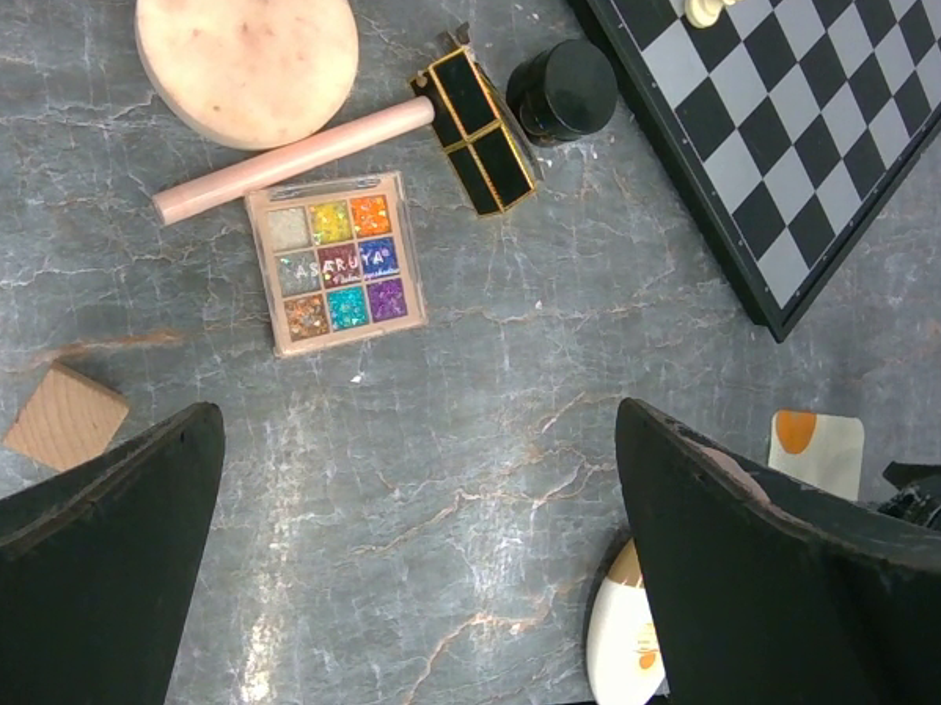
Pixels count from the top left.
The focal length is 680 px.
Looking through the camera, the palette at <329, 225> is about 29.7 centimetres away.
Measured against the claw, the palette at <329, 225> lies left.
